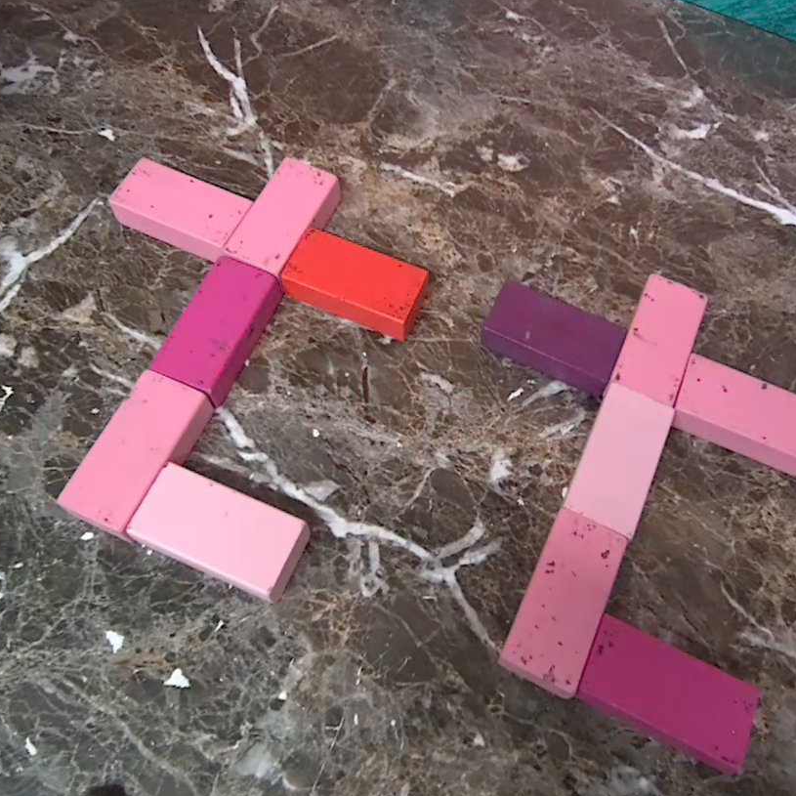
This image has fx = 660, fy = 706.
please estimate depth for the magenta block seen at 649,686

About 23.6 cm.

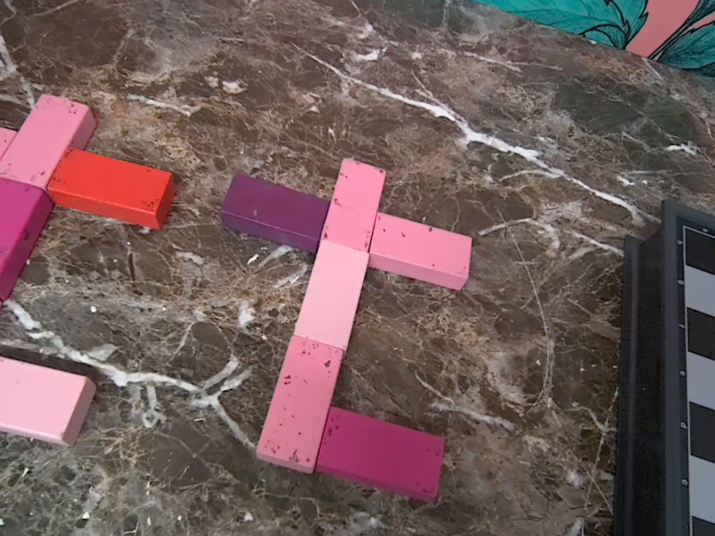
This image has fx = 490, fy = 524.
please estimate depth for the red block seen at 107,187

About 27.3 cm.

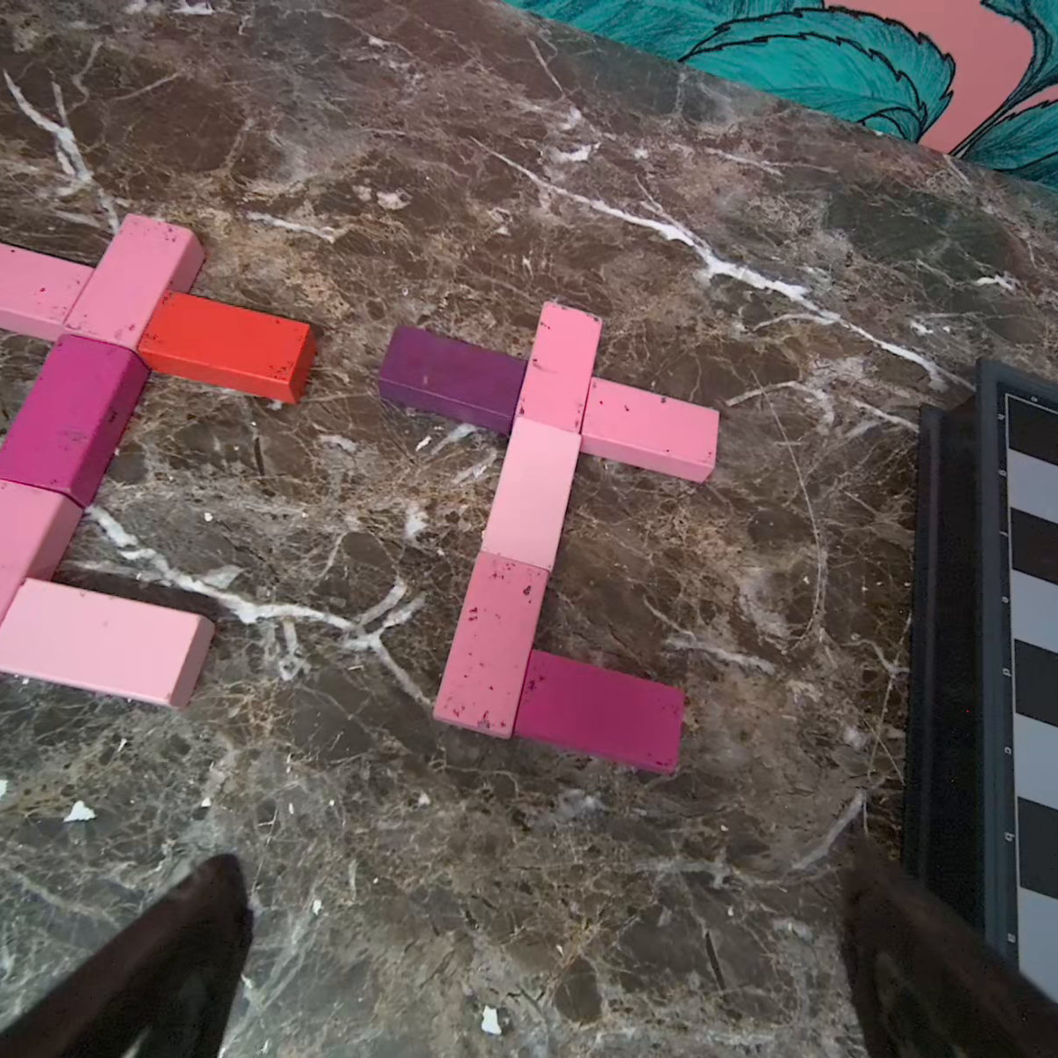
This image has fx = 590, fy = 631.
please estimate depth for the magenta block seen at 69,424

About 22.2 cm.

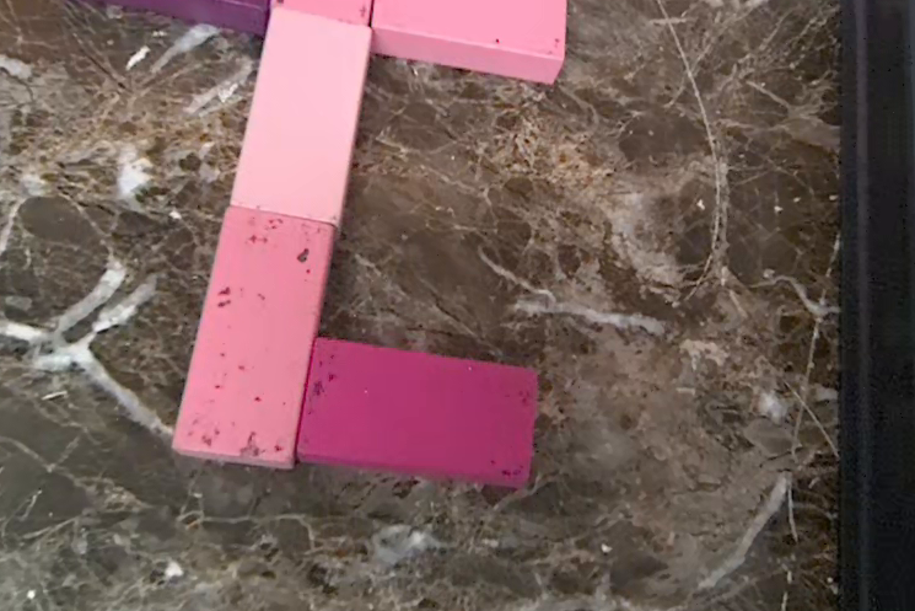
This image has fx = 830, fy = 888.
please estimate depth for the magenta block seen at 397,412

About 21.5 cm.

